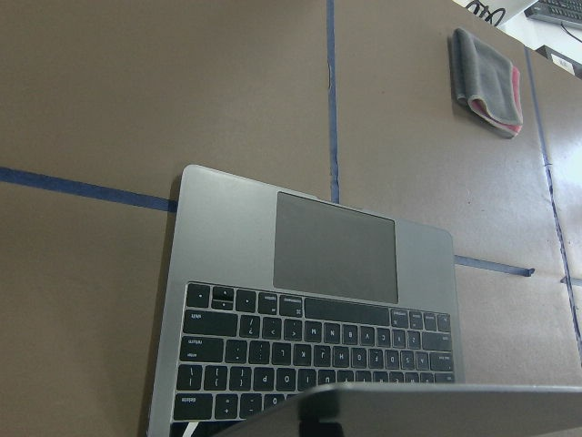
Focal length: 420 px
<question>Is pixel (81, 389) nearer to the camera than pixel (570, 104), or the other way round?</question>
<answer>pixel (81, 389)</answer>
<question>Estimate how far from the lens pixel (337, 402) is. Give it in mm.</question>
<answer>143</answer>
<question>Pixel (337, 402) is how far from pixel (74, 116)? Give it in mm.</question>
<answer>278</answer>
<question>How far is pixel (277, 287) from where the picture was taken? Give it in mm.</question>
<answer>347</answer>
<question>what is distance between pixel (274, 246) and pixel (570, 104)
Give it in mm.</question>
<answer>689</answer>
<question>Quick one: depth of pixel (274, 246)? Give it in mm.</question>
<answer>356</answer>
<question>I'm checking: pixel (74, 116) further than 700 mm from the camera?</question>
<answer>no</answer>
<question>Measure pixel (277, 287) to pixel (574, 348), straight line. Give it in mm.</question>
<answer>449</answer>
